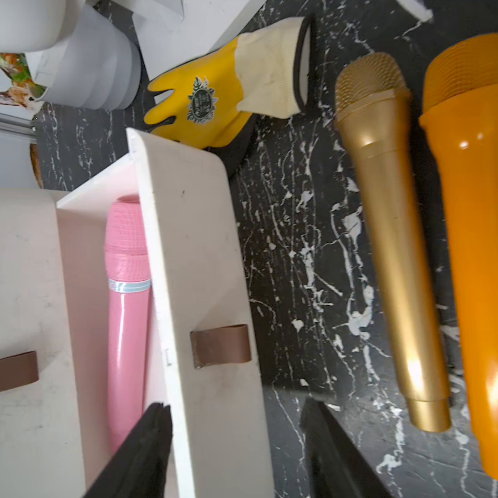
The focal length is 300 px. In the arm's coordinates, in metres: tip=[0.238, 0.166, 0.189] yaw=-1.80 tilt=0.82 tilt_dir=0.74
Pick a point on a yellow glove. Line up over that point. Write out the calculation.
Yellow glove: at (248, 78)
Going straight down, the gripper lands at: (383, 319)
Offset right in the picture ≈ -0.121 m
Offset up in the picture ≈ 0.189 m
Picture right, in the arm's axes = (cos(yaw), sin(yaw)) = (cos(-1.80), sin(-1.80)) = (-0.227, -0.974)
Picture up, in the arm's axes = (-sin(yaw), cos(yaw)) = (0.974, -0.227)
Move = offset right × picture right + offset up × picture up = -0.121 × (-0.227, -0.974) + 0.189 × (0.974, -0.227) = (0.212, 0.075) m
New position = tip + move = (0.238, 0.166) + (0.212, 0.075) = (0.450, 0.241) m
Length of the move = √(0.212² + 0.075²) = 0.225 m
Already lined up (within 0.02 m)? 0.225 ≥ 0.02, so no
